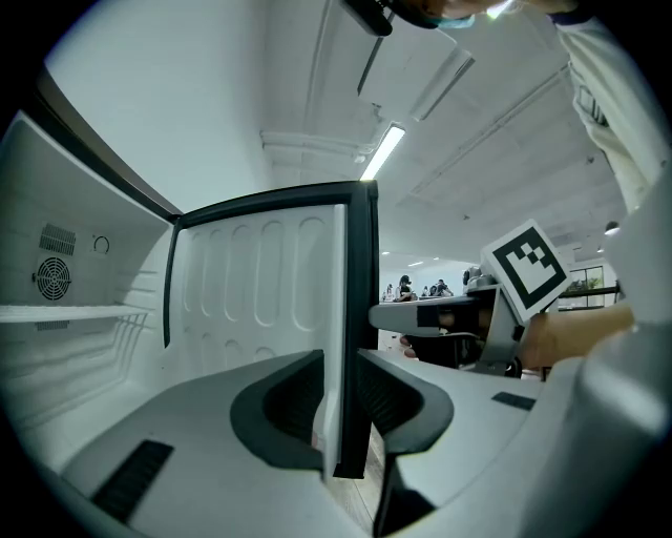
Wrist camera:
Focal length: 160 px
At what distance from the camera does the white ribbed liner at pixel (252, 306) appear? Answer: 15.3 centimeters.
Pixel (270, 264) is how far from the camera? Answer: 15.7 centimeters.
Pixel (221, 219) — depth? Answer: 17.7 centimeters.
Give me the range from the camera to pixel (265, 207). Answer: 16.8 centimeters.
If you measured straight from the white ribbed liner at pixel (252, 306) to pixel (221, 219) with a ruler, what would you get? Answer: 12.7 centimeters.
In terms of distance from the camera, does pixel (478, 185) exceed pixel (249, 276)? Answer yes or no. Answer: Yes.
distance from camera to pixel (246, 166)? Answer: 124.6 centimeters.
